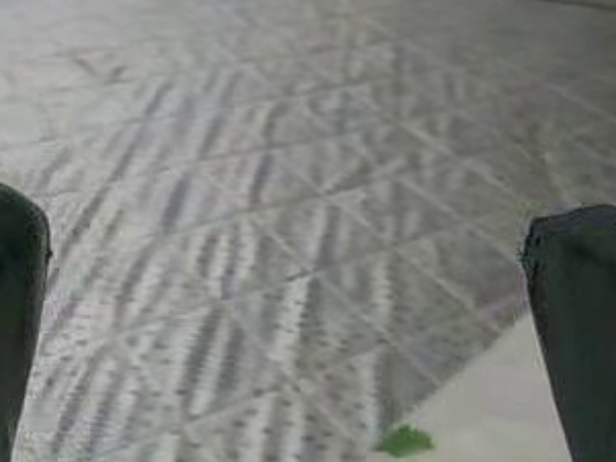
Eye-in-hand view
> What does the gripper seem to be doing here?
It seems to be held open over a patterned grey surface, but the exact task isn't clear.
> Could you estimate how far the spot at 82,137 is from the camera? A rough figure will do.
roughly 857 mm
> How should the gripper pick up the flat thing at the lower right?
Approach it slowly and close gently on an edge, since it may be thin and easy to bend.
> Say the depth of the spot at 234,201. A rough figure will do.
roughly 811 mm
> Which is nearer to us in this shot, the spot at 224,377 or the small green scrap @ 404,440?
the small green scrap @ 404,440
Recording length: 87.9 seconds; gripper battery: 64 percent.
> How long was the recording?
The recording was 87.9 seconds long.
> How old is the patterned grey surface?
Can't tell from the photo.
